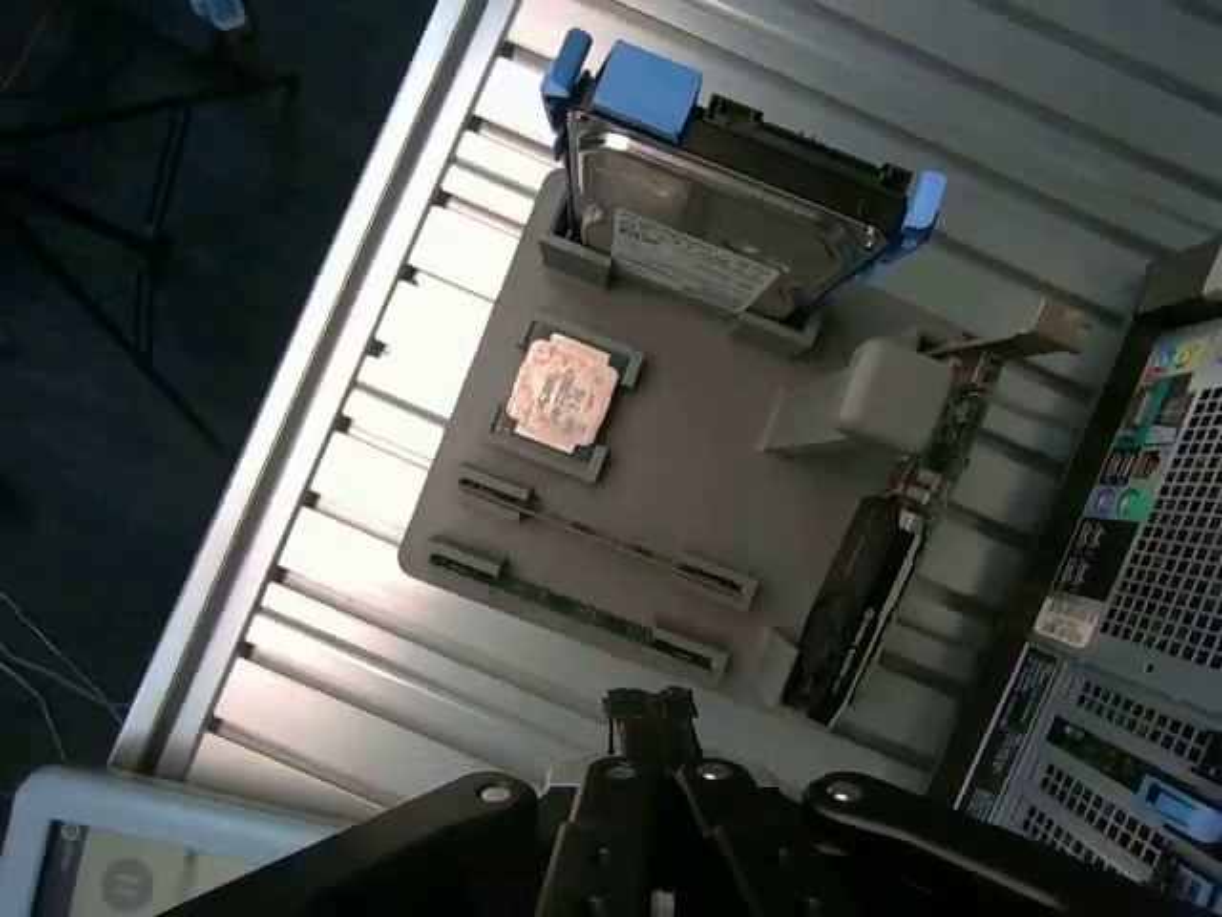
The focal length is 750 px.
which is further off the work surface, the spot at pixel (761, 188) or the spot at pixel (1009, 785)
the spot at pixel (761, 188)
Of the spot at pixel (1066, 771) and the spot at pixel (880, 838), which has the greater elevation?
the spot at pixel (880, 838)
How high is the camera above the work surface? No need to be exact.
0.36 metres
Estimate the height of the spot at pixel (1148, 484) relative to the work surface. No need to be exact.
0.05 metres
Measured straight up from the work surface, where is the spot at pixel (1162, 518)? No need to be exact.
0.06 metres
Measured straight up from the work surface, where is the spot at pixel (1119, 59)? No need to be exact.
0.00 metres
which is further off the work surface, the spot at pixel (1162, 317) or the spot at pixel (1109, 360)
the spot at pixel (1162, 317)
